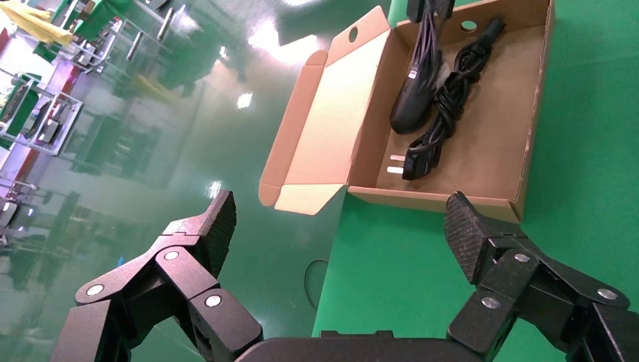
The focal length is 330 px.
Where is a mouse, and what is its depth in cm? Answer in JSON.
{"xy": [412, 108], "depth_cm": 38.8}
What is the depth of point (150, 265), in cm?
10.7
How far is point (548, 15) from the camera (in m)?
0.324
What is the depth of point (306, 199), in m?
0.442
